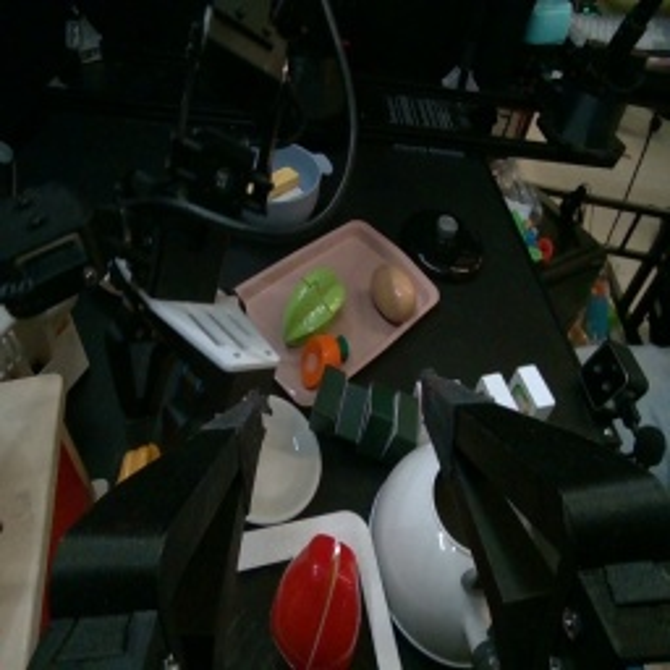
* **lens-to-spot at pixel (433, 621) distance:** 237mm
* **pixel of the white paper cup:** not in the image
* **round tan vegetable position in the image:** (396, 294)
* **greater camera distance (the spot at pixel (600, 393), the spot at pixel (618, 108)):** the spot at pixel (618, 108)
